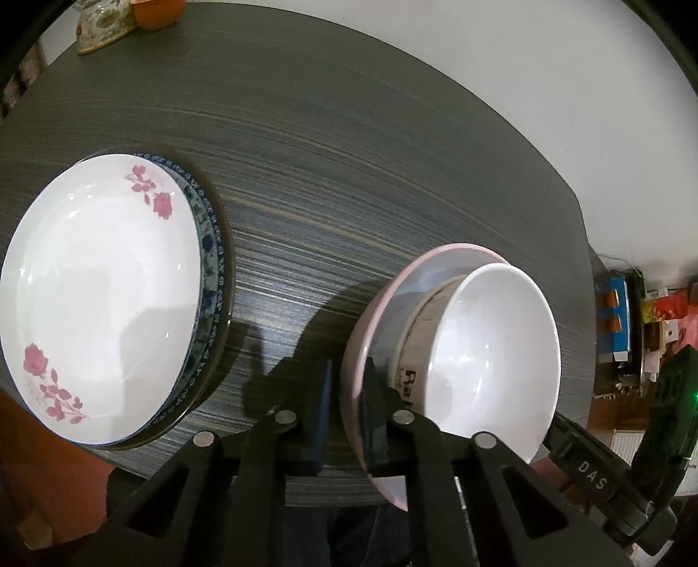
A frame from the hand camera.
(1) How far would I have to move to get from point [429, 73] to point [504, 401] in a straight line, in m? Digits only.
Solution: 0.461
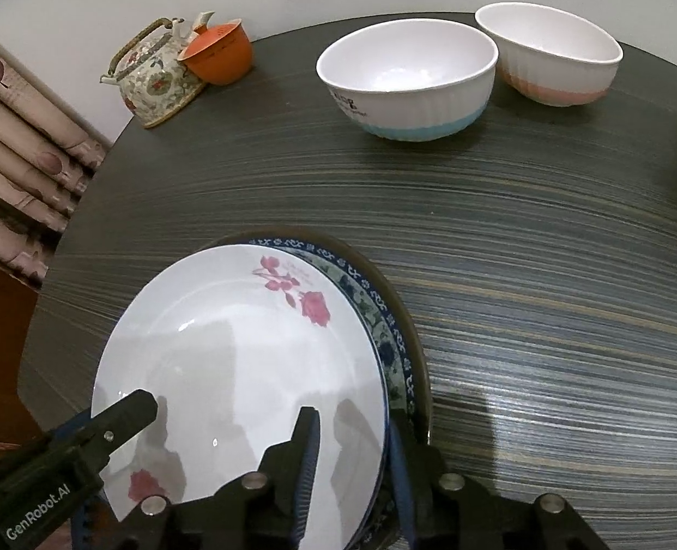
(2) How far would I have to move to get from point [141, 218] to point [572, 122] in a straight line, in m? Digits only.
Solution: 0.382
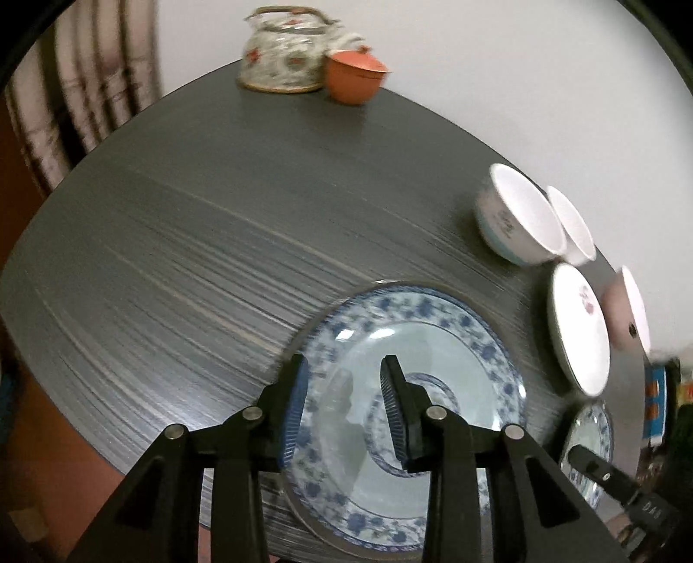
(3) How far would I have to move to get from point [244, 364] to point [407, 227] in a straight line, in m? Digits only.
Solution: 0.175
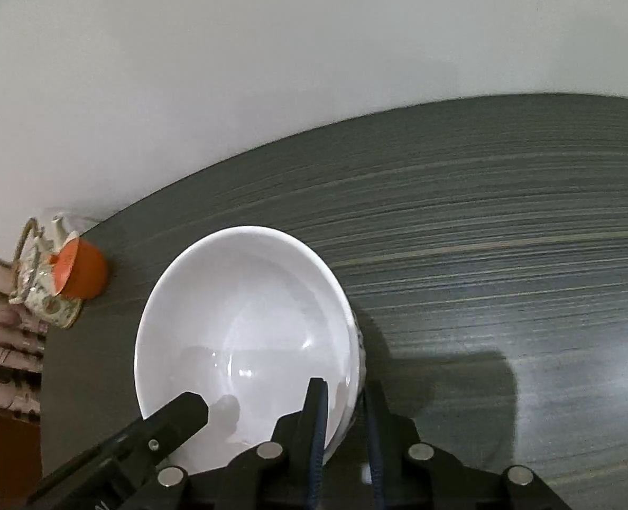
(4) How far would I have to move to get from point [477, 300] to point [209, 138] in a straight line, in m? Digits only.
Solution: 0.309
